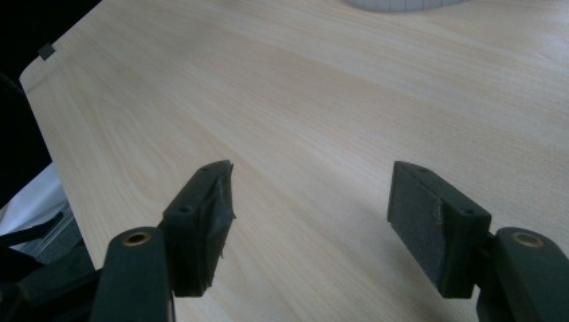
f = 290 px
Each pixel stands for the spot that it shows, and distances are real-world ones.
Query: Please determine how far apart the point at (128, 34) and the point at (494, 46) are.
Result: around 34.6 centimetres
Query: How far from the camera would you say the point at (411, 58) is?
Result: around 16.6 centimetres
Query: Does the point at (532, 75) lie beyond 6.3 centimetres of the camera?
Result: yes
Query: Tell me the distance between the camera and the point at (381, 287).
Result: around 11.9 centimetres
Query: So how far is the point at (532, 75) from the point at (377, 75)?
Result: around 7.1 centimetres
